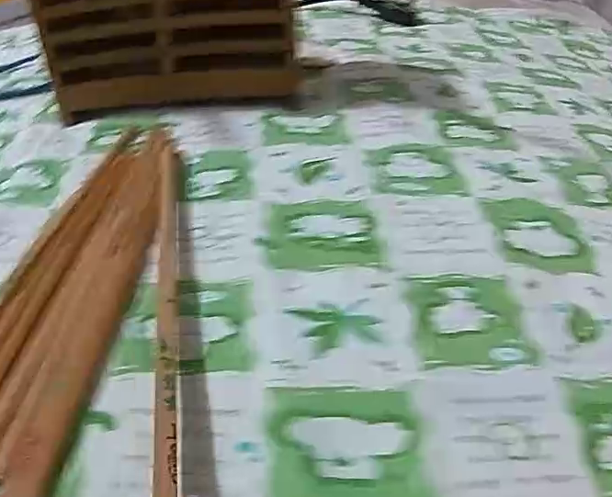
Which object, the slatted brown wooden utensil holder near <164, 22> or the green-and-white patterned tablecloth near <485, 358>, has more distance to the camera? slatted brown wooden utensil holder
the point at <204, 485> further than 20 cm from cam No
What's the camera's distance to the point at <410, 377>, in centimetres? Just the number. 16.5
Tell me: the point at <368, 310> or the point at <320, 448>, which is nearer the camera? point at <320, 448>
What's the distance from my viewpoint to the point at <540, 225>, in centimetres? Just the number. 23.1
